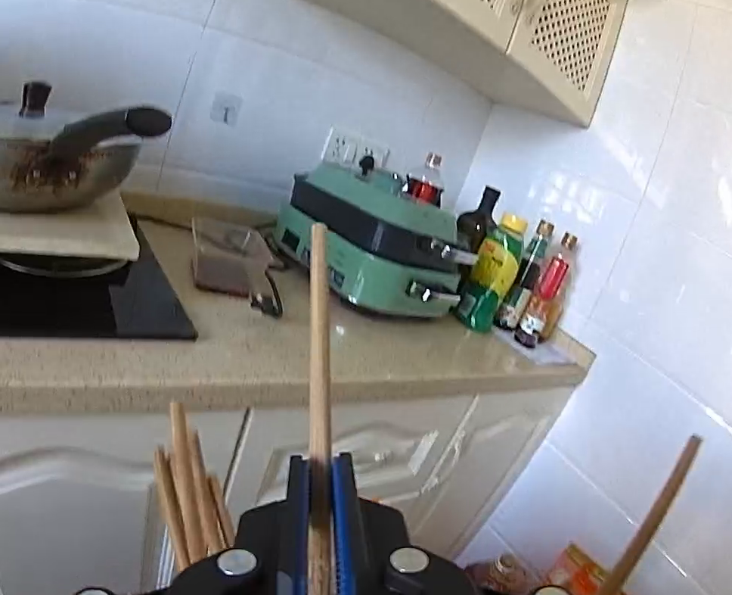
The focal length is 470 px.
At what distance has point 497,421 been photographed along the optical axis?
2.690ft

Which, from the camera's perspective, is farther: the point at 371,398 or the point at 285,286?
the point at 285,286

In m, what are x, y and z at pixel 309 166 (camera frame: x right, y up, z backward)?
(-0.120, 0.292, -1.006)

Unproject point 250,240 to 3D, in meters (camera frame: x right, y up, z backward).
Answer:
(-0.178, 0.091, -0.709)

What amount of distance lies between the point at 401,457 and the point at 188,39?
2.723 feet

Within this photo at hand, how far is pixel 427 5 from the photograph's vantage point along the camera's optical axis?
2.206 ft

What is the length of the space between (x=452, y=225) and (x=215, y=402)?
49.3 cm

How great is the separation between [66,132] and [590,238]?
1.025 m

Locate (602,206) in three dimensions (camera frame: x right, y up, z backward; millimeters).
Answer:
(551, 223, -974)

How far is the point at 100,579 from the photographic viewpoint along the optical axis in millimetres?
454

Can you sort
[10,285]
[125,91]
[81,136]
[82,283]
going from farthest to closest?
[125,91] → [82,283] → [10,285] → [81,136]

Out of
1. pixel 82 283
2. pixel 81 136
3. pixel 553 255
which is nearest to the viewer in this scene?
pixel 81 136

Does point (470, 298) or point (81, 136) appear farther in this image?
point (470, 298)

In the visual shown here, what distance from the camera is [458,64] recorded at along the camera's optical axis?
98.5 centimetres

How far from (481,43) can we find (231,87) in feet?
1.591

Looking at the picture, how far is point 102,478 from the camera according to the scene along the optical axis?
396 millimetres

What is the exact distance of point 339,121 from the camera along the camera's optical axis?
3.270 ft

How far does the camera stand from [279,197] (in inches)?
39.21

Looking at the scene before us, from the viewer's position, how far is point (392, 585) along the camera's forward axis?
0.069 meters

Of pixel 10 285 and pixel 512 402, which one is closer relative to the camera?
pixel 10 285

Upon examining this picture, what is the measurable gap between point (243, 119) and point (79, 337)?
24.77 inches

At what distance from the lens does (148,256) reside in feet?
2.048

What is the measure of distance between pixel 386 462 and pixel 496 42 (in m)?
0.751
